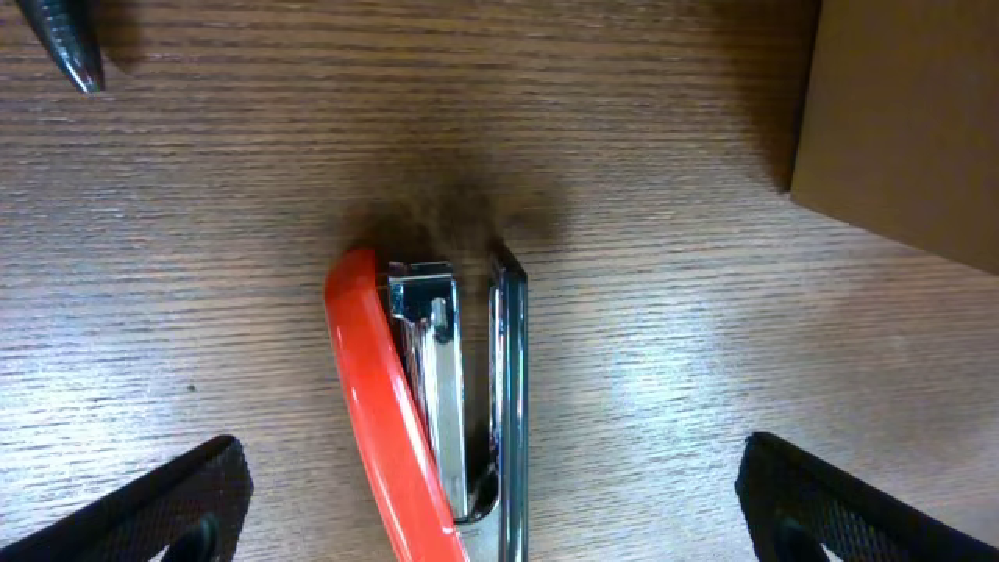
Out of the stapler at (422, 422) and the box at (906, 125), which is closer to the end effector?
Options: the stapler | the box
=> the stapler
